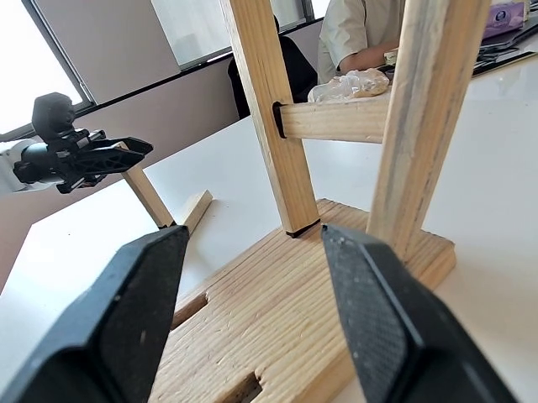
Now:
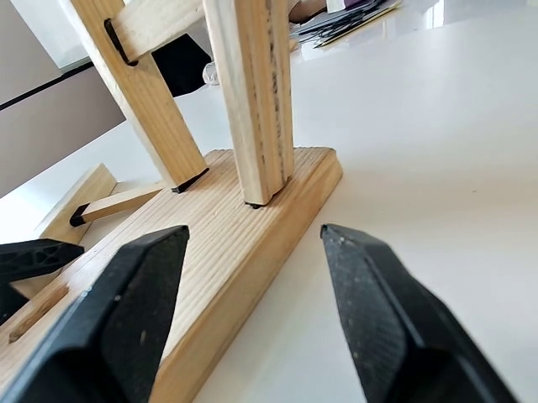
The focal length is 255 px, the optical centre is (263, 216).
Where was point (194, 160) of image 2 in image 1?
[310, 212]
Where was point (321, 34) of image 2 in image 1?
hidden
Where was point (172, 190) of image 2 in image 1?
[287, 232]
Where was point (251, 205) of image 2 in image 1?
hidden
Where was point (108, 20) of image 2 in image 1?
[278, 105]
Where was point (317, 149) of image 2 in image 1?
[435, 237]
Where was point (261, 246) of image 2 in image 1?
hidden
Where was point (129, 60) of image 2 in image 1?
[285, 136]
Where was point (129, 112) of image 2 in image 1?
[272, 171]
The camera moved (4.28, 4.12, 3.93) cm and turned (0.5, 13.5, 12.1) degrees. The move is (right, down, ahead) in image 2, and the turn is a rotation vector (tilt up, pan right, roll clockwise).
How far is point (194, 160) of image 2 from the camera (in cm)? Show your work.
Same point in image 1: (310, 212)
Lens distortion: small
Corrected for the turn = (310, 212) rotated by (-0.5, -13.5, -12.1) degrees = (248, 211)
Shift in x = 248 − 194 = 54 px
Pixels from centre = 248 − 263 = -15 px
Depth = (focal length × move right − pixels from centre × move ahead) ÷ shift = (255 × 4.28 − (-15) × 3.93) ÷ 54 = (1091.4 − (-58.95)) ÷ 54 = 1150.35 ÷ 54 = 21.3 cm
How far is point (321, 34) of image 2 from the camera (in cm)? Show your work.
Same point in image 1: hidden, so can't triangulate
Depth by eye ≈ 62.5 cm
